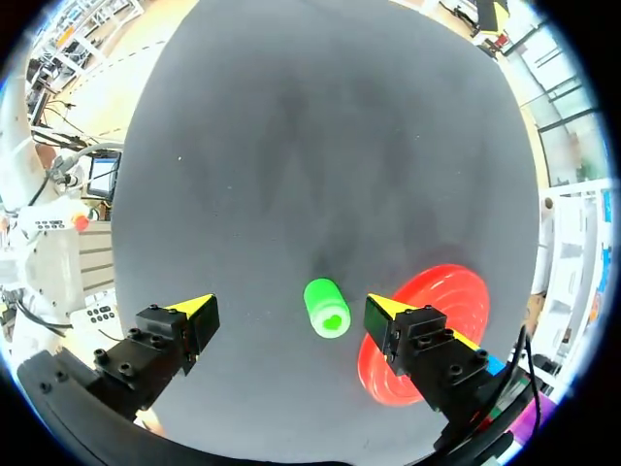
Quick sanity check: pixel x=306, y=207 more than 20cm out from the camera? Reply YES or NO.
NO
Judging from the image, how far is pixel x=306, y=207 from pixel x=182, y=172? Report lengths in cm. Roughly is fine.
~11cm
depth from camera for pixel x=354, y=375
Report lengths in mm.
~156mm
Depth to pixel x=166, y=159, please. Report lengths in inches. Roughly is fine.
~6in
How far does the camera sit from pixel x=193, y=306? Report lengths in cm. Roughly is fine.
~9cm
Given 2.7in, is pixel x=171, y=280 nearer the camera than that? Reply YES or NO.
NO
